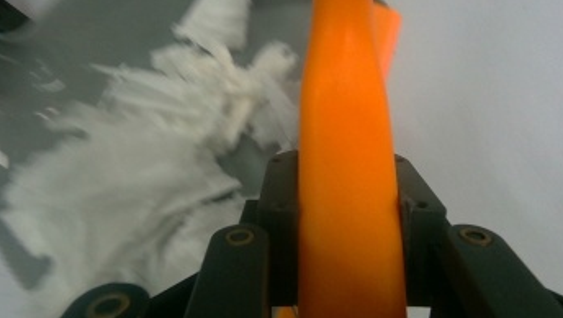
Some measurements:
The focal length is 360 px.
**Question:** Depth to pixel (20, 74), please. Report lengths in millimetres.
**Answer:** 191 mm.

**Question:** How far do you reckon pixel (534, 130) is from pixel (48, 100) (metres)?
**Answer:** 0.232 m.

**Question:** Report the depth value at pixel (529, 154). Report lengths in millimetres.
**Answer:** 147 mm.

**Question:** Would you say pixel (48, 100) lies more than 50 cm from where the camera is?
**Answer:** Nope.

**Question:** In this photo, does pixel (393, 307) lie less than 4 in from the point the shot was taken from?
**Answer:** Yep.

